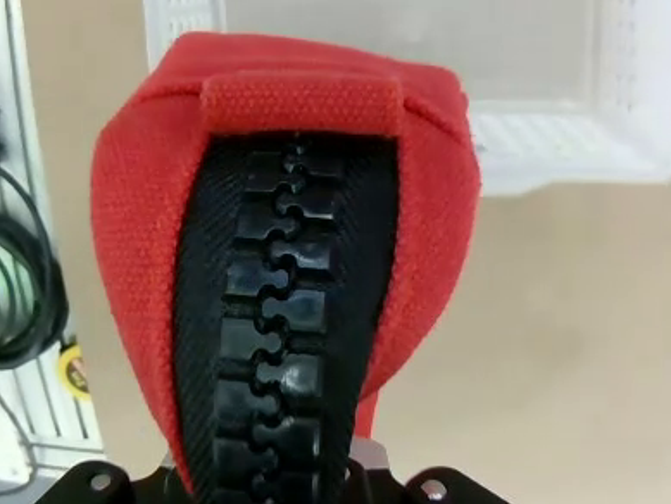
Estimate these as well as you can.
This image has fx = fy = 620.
What depth does the camera see pixel x=387, y=258 at?
[A] 0.03 m [B] 0.05 m [C] 0.08 m [D] 0.13 m
C
Can you tell how far pixel x=249, y=301 is from the camera?
[A] 0.07 m [B] 0.17 m [C] 0.11 m [D] 0.26 m
A
Distance of pixel x=285, y=199 from the lens?
[A] 0.05 m [B] 0.02 m [C] 0.08 m [D] 0.03 m
C
What's the distance to pixel x=616, y=351 from the camera position?
[A] 0.35 m [B] 0.55 m [C] 0.23 m [D] 0.85 m
A
From where the camera is, is pixel x=597, y=496 the more distant one compared to pixel x=571, y=173?
[A] No [B] Yes
B
What distance is pixel x=114, y=389 from the camera at?
[A] 0.37 m [B] 0.22 m
A
Next, the distance between pixel x=285, y=199 and pixel x=114, y=389.
[A] 0.07 m [B] 0.34 m [C] 0.03 m [D] 0.15 m
B
Next, the distance between pixel x=616, y=351 and pixel x=571, y=173.
[A] 0.09 m [B] 0.17 m [C] 0.56 m [D] 0.31 m
B
